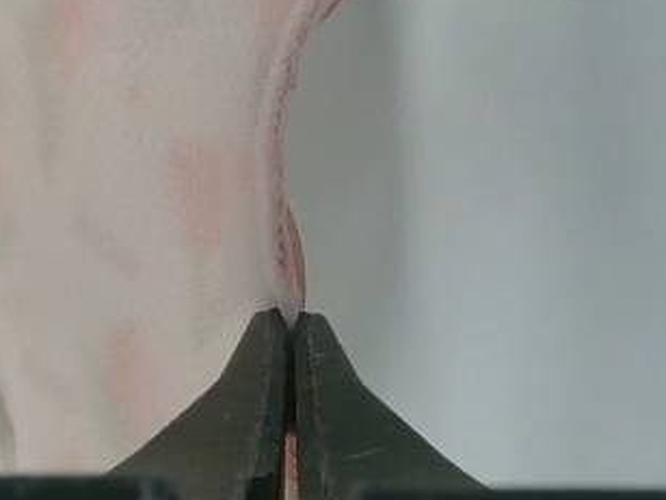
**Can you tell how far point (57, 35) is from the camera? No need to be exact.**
That's 8 inches.

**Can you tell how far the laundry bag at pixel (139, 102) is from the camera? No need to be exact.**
That's 7 inches.

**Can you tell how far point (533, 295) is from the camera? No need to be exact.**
That's 9 inches.

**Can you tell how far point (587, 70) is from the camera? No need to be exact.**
That's 8 inches.

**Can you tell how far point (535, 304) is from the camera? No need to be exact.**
That's 9 inches.

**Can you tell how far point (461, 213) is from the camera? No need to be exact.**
That's 9 inches.

